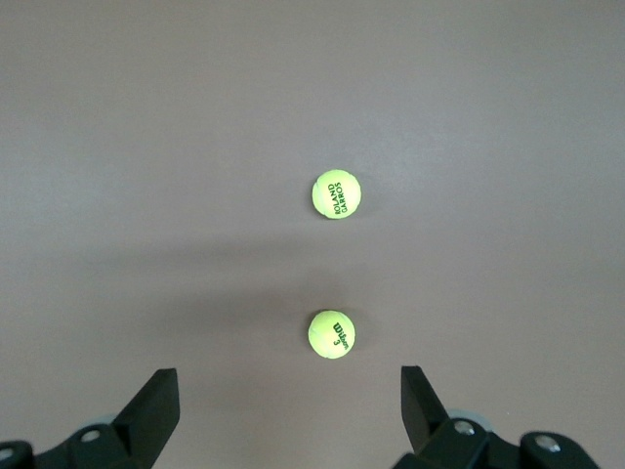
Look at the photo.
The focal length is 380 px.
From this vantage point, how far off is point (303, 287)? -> around 579 millimeters
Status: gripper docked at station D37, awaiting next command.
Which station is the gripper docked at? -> The gripper is docked at station D37.
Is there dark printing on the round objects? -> Yes, there is.
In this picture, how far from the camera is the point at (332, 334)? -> around 523 millimeters
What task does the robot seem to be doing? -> Probably reaching to pick up a ball.
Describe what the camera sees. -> Two bright yellow-green tennis balls with dark printing rest on a plain grey surface, one above the other in the view. Two black gripper fingers reach in from the bottom left and bottom right corners. Soft shadows fall across the surface, and nothing else is on it.
